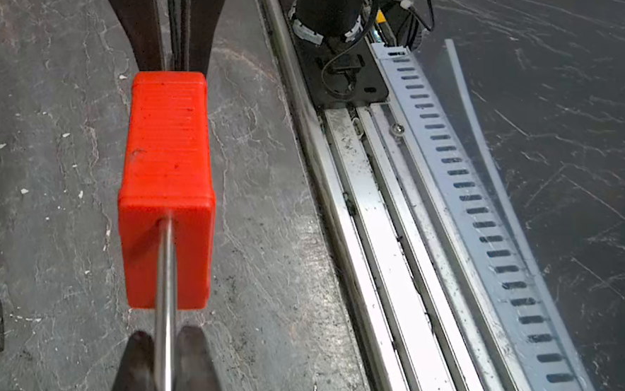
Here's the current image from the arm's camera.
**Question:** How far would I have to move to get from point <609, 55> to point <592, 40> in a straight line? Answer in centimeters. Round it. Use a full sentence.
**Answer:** Point <592, 40> lies at a distance from point <609, 55> of about 2 cm.

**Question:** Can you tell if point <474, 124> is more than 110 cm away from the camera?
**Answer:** nope

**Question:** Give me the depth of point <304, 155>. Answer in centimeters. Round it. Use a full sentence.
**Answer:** In this image, the depth of point <304, 155> is roughly 44 cm.

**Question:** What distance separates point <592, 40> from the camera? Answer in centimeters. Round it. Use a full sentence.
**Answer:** The camera sees point <592, 40> at a depth of 57 cm.

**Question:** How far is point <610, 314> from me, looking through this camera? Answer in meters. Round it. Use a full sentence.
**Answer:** Point <610, 314> lies at roughly 0.42 m from the camera.

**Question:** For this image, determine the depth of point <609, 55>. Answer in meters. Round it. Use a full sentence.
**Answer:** Seen from the camera, point <609, 55> lies at a depth of 0.56 m.

